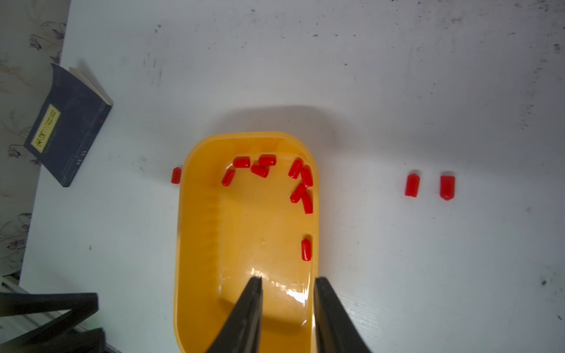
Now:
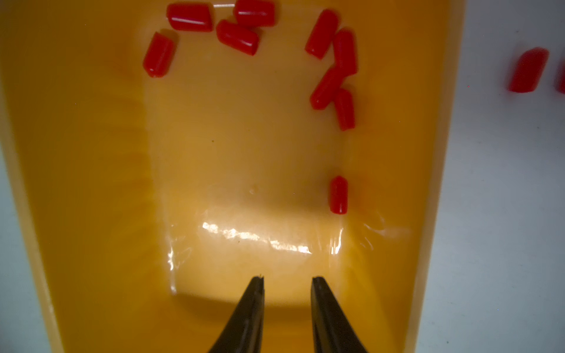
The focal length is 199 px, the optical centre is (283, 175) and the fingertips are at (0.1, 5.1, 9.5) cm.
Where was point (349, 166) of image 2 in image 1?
[310, 233]
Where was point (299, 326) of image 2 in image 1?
[284, 335]
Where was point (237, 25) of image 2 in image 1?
[259, 165]
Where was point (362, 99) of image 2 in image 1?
[315, 198]
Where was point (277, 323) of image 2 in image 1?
[272, 330]
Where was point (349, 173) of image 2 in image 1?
[310, 237]
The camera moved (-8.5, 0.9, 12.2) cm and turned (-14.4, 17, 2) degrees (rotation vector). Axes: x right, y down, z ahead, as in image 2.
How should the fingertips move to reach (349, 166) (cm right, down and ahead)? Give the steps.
Same point in image 1: (310, 233)
Lens distortion: small
With the camera's turn undone = (310, 233) rotated by (14.4, -17, -2) degrees = (251, 181)
Shift in x = 251 - 349 = -98 px
Pixels from centre = 251 - 283 = -32 px
Depth = (focal length * move right - pixels from centre * move ahead) / shift = (199 * (-8.5) - (-32) * 12.2) / (-98) = (-1691.5 - (-390.4)) / (-98) = -1301.1 / (-98) = 13.3 cm
Right of the camera = (x - centre x) * depth / focal length = (349 - 283) * 13.3 / 199 = 4.4 cm
Down from the camera = (y - centre y) * depth / focal length = (166 - 175) * 13.3 / 199 = -0.6 cm
Offset = (right, down, depth) - fingertips = (4.4, -0.6, 13.3) - (0.1, 5.1, 9.5) = (4.3, -5.7, 3.8) cm
Between the fingers? no
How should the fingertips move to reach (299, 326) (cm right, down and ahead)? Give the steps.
Same point in image 1: (284, 335)
Lens distortion: small
With the camera's turn undone = (284, 335) rotated by (14.4, -17, -2) degrees = (232, 270)
Shift in x = 232 - 299 = -67 px
Pixels from centre = 232 - 283 = -51 px
Depth = (focal length * move right - pixels from centre * move ahead) / shift = (199 * (-8.5) - (-51) * 12.2) / (-67) = (-1691.5 - (-622.2)) / (-67) = -1069.3 / (-67) = 16.0 cm
Right of the camera: about 1.3 cm
Down from the camera: about 11.4 cm
Offset = (right, down, depth) - fingertips = (1.3, 11.4, 16.0) - (0.1, 5.1, 9.5) = (1.2, 6.3, 6.5) cm
Between the fingers? no
